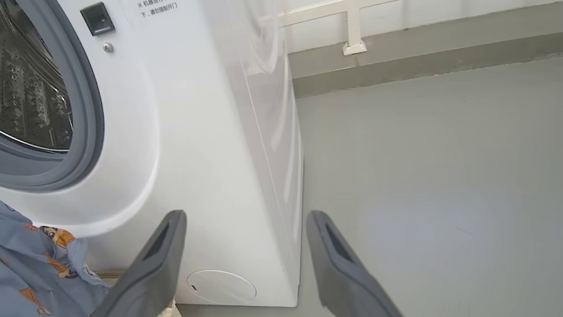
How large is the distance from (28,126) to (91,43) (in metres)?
0.340

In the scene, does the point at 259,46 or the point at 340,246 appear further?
the point at 259,46

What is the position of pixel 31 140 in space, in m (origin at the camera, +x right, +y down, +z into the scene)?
(-0.374, -0.028, 0.414)

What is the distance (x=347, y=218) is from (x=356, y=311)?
55.1 centimetres

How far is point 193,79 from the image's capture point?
241 mm

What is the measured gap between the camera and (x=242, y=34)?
0.286m

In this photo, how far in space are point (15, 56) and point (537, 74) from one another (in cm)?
118.4

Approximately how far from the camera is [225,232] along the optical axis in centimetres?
36.0

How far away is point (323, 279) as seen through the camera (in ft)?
0.289

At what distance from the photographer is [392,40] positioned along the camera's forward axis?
104.7cm

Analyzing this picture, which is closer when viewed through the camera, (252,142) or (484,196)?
(252,142)

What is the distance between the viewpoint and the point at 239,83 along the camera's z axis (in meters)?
0.264

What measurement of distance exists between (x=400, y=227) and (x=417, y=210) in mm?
52

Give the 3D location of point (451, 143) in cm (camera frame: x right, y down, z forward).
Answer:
(36.3, -3.1, 72.2)

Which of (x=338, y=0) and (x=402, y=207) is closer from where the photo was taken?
(x=402, y=207)

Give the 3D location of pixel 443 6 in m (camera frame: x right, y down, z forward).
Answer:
(0.497, -0.469, 1.036)

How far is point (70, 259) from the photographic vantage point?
29.5 centimetres

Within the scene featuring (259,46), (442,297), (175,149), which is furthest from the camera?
(442,297)

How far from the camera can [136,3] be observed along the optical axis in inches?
8.12

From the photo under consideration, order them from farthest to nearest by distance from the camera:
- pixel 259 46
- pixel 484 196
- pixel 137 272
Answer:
1. pixel 484 196
2. pixel 259 46
3. pixel 137 272

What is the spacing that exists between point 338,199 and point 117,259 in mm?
427

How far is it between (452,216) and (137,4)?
0.575 m

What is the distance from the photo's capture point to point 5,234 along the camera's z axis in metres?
0.248
